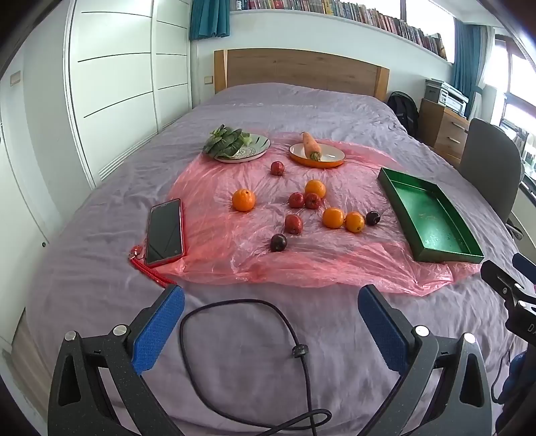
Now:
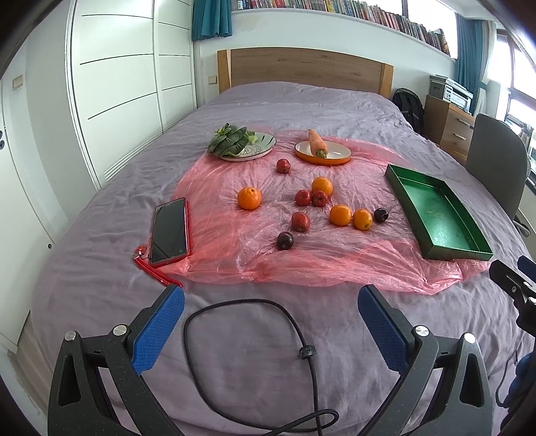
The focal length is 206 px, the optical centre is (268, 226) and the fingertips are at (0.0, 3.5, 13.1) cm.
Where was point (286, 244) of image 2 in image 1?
[279, 246]
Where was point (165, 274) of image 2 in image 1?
[160, 274]
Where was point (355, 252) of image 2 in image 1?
[347, 254]
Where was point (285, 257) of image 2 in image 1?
[278, 258]
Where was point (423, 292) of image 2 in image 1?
[414, 293]
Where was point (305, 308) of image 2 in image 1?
[298, 308]
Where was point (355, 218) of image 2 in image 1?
[347, 221]
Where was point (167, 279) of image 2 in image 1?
[162, 280]
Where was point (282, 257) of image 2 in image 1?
[276, 259]
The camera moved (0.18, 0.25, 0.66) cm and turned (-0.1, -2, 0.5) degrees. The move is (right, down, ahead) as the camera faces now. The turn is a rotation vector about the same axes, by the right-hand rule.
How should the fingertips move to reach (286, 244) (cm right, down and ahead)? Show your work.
Match in image 1: (279, 246)
Lens distortion: small
Corrected for the turn = (279, 246) rotated by (0.1, 2, -0.5) degrees = (286, 246)
Disparity in y = 246 - 244 = 2 px, too small to triangulate
Depth ≈ 30.8 cm
Right of the camera = (x - centre x) × depth / focal length = (286 - 268) × 30.8 / 206 = 2.7 cm
Down from the camera = (y - centre y) × depth / focal length = (244 - 226) × 30.8 / 206 = 2.7 cm
From the fingertips = (right, down, depth) - fingertips = (2.7, 2.7, 30.8) - (0.0, 3.5, 13.1) = (2.7, -0.8, 17.7) cm
Is that point where the fingertips would close? no
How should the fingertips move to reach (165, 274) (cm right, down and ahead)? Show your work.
Match in image 1: (160, 274)
Lens distortion: too large to triangulate
Depth ≈ 27.5 cm
Right of the camera ≈ -15.5 cm
Down from the camera ≈ 7.2 cm
From the fingertips = (right, down, depth) - fingertips = (-15.5, 7.2, 27.5) - (0.0, 3.5, 13.1) = (-15.5, 3.7, 14.4) cm
Is that point where the fingertips would close? no
